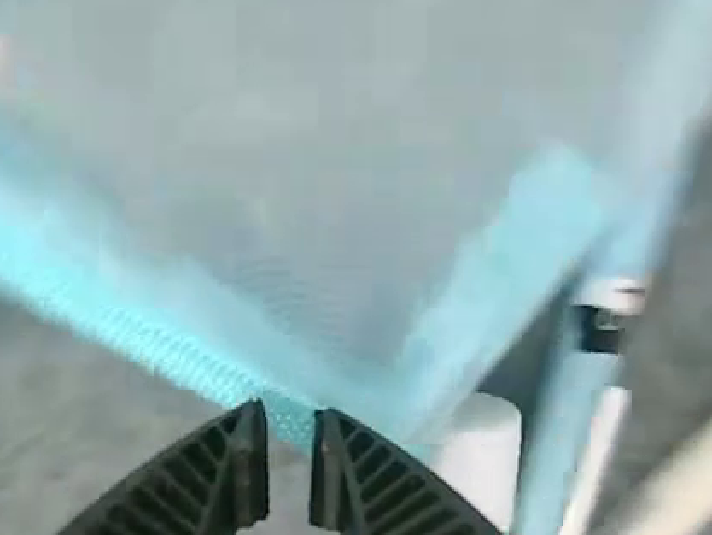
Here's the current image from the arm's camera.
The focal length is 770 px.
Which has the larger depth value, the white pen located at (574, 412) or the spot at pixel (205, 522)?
white pen located at (574, 412)
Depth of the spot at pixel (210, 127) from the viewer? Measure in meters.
0.13
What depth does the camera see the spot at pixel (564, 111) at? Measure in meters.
0.14
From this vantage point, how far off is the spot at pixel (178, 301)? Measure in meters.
0.14
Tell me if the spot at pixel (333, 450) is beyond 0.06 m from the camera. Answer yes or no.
yes
